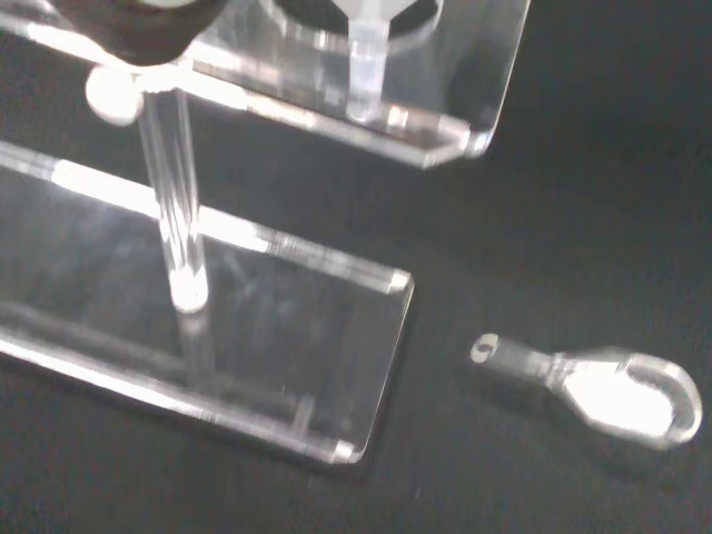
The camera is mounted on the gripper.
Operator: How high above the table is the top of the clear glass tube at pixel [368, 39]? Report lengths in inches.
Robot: roughly 7.5 in
